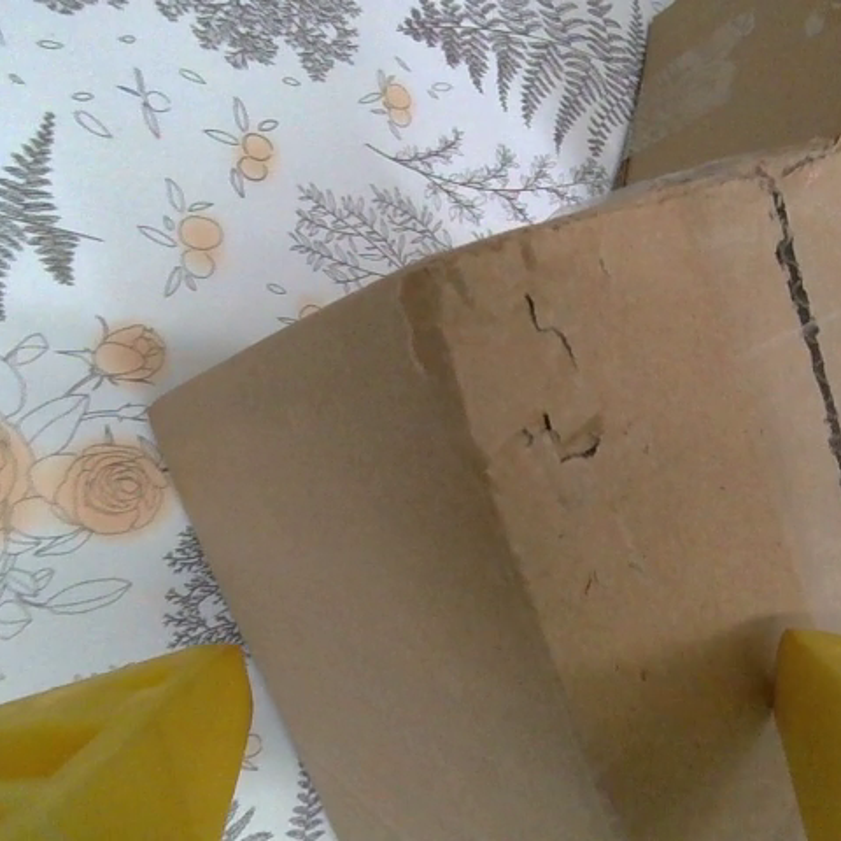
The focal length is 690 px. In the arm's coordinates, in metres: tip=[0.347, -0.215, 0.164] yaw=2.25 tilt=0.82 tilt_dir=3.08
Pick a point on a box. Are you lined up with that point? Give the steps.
Box: at (519, 503)
Going straight down, the gripper lands at: (506, 671)
Gap right in the image ≈ -0.012 m
Gap up in the image ≈ 0.023 m
Image right, in the arm's axes = (cos(yaw), sin(yaw)) = (cos(2.25), sin(2.25)) = (-0.628, 0.778)
Image up, in the arm's axes = (-sin(yaw), cos(yaw)) = (-0.778, -0.628)
Move = gap right × image right + gap up × image up = -0.012 × (-0.628, 0.778) + 0.023 × (-0.778, -0.628) = (-0.010, -0.024) m
Goal = tip + move = (0.347, -0.215) + (-0.010, -0.024) = (0.337, -0.239) m
Distance to move = √((-0.010)² + (-0.024)²) = 0.026 m
Lined up (within 0.02 m)? 0.026 ≥ 0.02, so no
